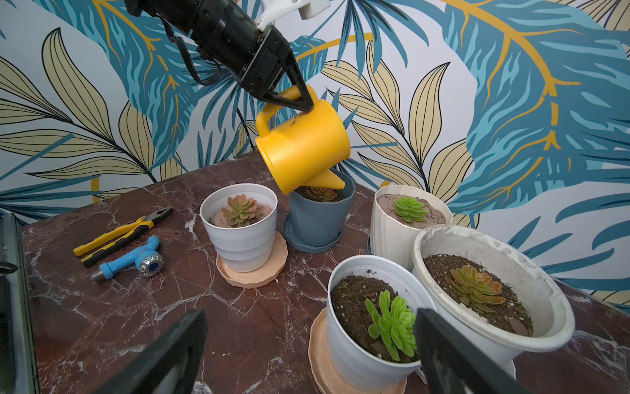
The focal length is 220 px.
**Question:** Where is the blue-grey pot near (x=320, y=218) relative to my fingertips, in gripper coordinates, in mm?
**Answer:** Right: 17 millimeters / down: 136 millimeters / forward: 289 millimeters.

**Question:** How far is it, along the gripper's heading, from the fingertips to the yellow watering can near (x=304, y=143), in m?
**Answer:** 0.255 meters.

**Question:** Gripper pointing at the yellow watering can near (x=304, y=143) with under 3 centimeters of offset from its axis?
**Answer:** Yes.

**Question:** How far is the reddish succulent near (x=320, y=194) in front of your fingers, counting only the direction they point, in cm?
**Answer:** 34.1 centimeters.

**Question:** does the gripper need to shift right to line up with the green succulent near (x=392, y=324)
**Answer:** Yes.

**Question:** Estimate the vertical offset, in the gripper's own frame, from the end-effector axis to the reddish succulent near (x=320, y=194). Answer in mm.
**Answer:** Down: 115 millimeters.

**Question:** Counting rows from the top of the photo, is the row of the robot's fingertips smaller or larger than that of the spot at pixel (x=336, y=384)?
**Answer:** Smaller.

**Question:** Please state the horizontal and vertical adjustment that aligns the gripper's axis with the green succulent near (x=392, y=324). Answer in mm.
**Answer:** Right: 91 millimeters / down: 142 millimeters.

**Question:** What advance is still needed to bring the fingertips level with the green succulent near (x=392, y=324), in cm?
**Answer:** 9.7 centimeters.

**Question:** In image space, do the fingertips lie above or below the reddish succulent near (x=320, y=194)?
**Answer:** Below.

